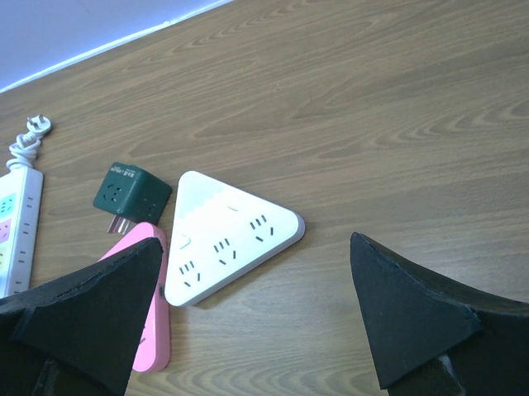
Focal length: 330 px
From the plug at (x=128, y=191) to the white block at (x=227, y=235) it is 12.6cm.
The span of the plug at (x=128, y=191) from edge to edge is 7.4cm.
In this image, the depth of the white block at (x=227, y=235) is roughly 31.0cm.
